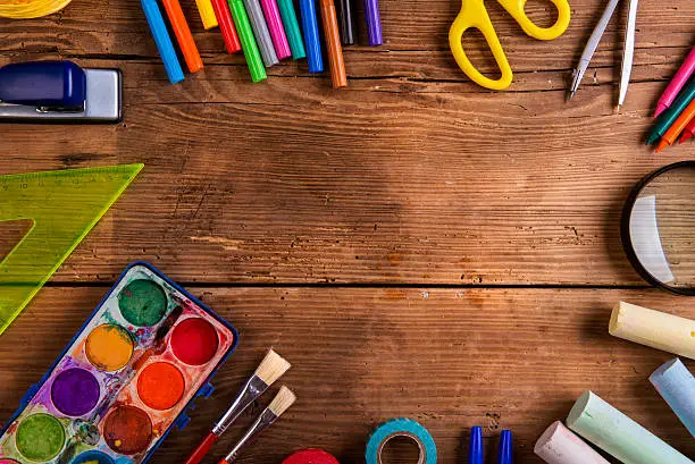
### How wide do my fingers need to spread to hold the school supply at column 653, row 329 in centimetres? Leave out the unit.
2.1

